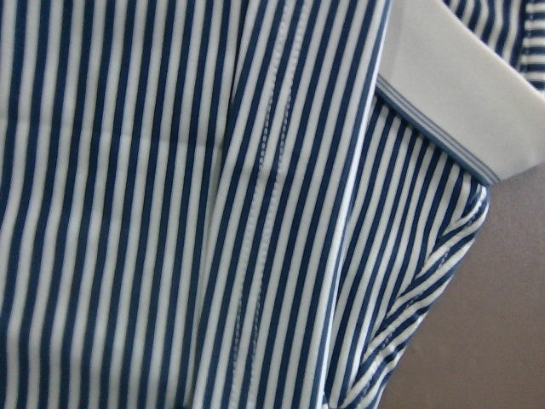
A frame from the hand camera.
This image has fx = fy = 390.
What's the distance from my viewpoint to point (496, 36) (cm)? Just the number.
16

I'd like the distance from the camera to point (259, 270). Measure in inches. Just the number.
6

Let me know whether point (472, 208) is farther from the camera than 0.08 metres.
Yes.

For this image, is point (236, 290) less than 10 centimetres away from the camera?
No.

